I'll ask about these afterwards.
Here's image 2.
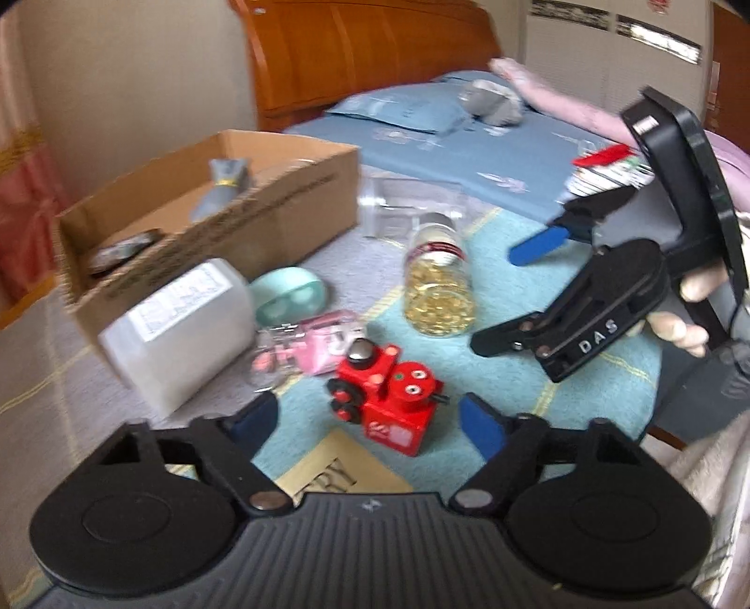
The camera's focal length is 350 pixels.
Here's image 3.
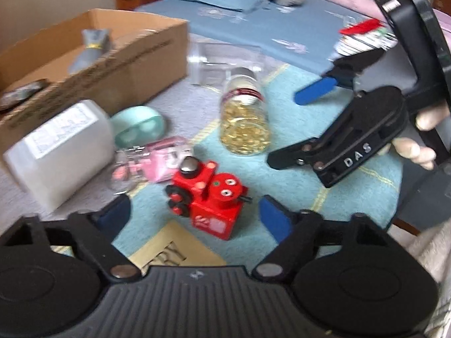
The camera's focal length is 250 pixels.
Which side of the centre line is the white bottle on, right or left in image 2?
left

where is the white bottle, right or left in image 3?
left

